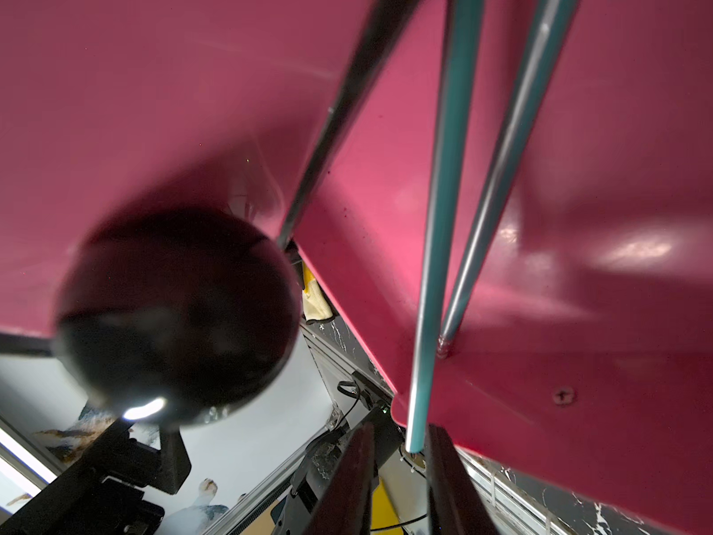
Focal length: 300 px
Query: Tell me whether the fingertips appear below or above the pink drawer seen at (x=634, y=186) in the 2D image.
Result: below
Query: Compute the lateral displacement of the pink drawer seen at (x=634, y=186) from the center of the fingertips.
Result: right: 4.9 cm
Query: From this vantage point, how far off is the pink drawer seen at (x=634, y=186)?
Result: about 6.4 cm
